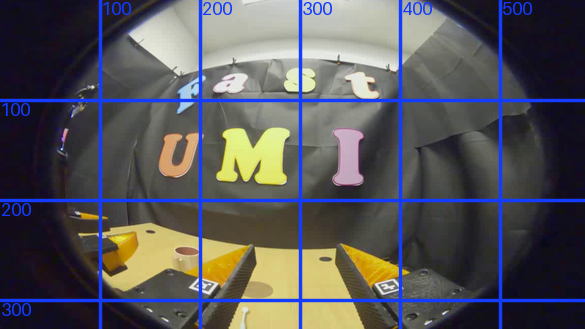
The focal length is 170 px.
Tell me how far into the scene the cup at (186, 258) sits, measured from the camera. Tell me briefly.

335 mm from the camera.

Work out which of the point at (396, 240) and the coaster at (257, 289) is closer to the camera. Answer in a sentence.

The coaster at (257, 289) sits closer.

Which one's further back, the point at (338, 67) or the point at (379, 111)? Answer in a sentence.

The point at (338, 67) is more distant.

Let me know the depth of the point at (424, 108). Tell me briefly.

650 mm from the camera.

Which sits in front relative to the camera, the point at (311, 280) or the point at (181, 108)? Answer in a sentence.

The point at (311, 280) is nearer.

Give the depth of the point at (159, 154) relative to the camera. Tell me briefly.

Depth: 825 mm.

